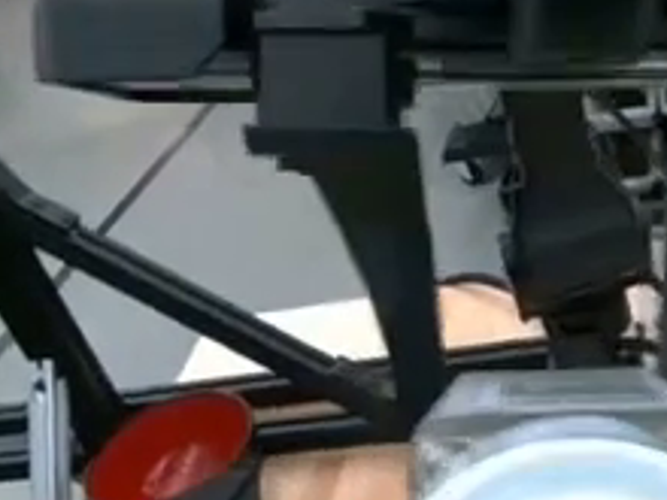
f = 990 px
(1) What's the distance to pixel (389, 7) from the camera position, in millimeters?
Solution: 176 mm
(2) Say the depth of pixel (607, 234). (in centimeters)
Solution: 54.2 cm
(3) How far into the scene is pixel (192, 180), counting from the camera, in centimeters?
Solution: 353.4 cm
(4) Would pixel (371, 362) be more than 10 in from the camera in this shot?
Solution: Yes
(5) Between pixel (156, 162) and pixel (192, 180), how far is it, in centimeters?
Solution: 31.4 cm
